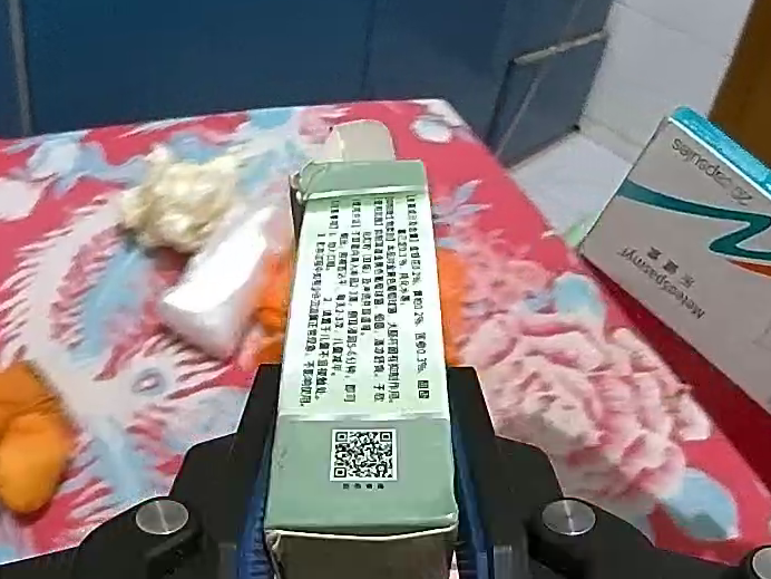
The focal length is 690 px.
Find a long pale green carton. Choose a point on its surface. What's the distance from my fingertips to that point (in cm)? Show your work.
Where the fingertips would meet: at (372, 387), depth: about 13.1 cm
Long pale green carton: at (360, 513), depth: about 8.3 cm
Ahead = object depth - fingertip depth = 8.3 - 13.1 = -4.8 cm
Right of the fingertips: about -0.1 cm
Down from the fingertips: about 0.5 cm
Straight-line distance = sqrt(ahead^2 + right^2 + down^2) = sqrt((-4.8)^2 + (-0.1)^2 + 0.5^2) = 4.8 cm
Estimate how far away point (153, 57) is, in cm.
67.2
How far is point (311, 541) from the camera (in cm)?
8.2
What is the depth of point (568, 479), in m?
0.255
